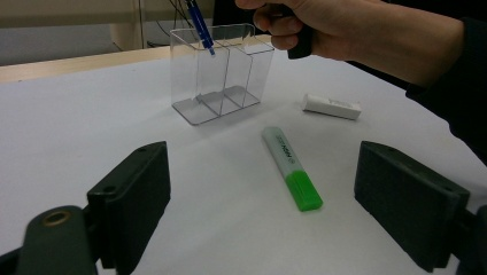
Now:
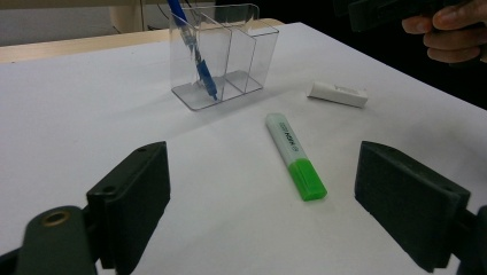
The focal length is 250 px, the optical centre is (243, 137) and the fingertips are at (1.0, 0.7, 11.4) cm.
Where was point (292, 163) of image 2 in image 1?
[288, 175]
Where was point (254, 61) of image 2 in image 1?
[251, 77]
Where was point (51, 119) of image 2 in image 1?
[55, 135]
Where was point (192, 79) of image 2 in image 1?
[192, 95]
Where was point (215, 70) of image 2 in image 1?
[214, 86]
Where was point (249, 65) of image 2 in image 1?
[247, 81]
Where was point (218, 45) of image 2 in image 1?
[217, 62]
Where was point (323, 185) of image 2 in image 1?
[319, 195]
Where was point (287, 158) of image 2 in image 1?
[284, 170]
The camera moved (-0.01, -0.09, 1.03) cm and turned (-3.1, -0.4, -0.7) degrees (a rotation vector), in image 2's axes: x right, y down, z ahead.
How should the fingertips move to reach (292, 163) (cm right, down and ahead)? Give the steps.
In image 1: (288, 175)
Lens distortion: small
Corrected for the turn = (288, 175) rotated by (3.1, 0.4, 0.7) degrees = (289, 162)
Shift in x = 289 − 292 = -3 px, too small to triangulate
Depth ≈ 25.9 cm
Right of the camera = (x − centre x) × depth ÷ focal length = (292 − 243) × 25.9 ÷ 250 = 5.1 cm
Down from the camera = (y − centre y) × depth ÷ focal length = (163 − 137) × 25.9 ÷ 250 = 2.7 cm
From the fingertips = (right, down, depth) − fingertips = (5.1, 2.7, 25.9) − (1.0, 0.7, 11.4) = (4.1, 2.0, 14.5) cm
Between the fingers? no
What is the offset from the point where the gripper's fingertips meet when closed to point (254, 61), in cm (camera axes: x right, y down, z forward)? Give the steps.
In image 1: (251, 77)
Lens distortion: small
Corrected for the turn = (251, 77) rotated by (3.1, 0.4, 0.7) degrees = (254, 63)
Shift in y = 63 − 61 = 2 px, too small to triangulate
Depth ≈ 32.2 cm
Right of the camera = (x − centre x) × depth ÷ focal length = (254 − 243) × 32.2 ÷ 250 = 1.4 cm
Down from the camera = (y − centre y) × depth ÷ focal length = (61 − 137) × 32.2 ÷ 250 = -9.8 cm
From the fingertips = (right, down, depth) − fingertips = (1.4, -9.8, 32.2) − (1.0, 0.7, 11.4) = (0.4, -10.5, 20.8) cm
Between the fingers? no
